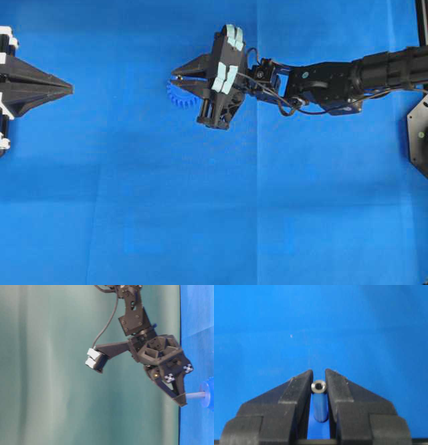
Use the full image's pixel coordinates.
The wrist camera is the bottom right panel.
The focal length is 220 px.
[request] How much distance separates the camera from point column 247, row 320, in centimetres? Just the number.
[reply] 28.8
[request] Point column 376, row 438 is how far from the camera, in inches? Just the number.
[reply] 3.1
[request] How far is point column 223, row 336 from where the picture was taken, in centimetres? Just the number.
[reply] 27.4
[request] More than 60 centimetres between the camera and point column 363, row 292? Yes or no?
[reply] No.
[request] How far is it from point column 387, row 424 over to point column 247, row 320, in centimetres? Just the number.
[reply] 25.6
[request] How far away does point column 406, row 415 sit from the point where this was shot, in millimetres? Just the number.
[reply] 228
